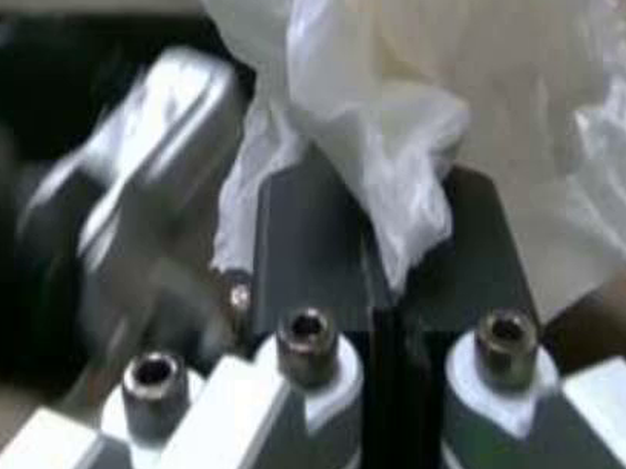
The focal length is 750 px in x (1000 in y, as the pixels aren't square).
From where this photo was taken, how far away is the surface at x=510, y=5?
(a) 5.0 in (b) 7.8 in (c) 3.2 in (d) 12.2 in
a
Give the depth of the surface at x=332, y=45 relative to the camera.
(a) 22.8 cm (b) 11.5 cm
b
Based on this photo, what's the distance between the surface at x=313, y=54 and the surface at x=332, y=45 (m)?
0.003 m
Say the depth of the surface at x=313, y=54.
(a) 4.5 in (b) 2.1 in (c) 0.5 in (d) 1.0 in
a
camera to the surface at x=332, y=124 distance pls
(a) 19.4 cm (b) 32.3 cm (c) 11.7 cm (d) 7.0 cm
c
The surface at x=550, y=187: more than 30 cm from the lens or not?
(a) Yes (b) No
b
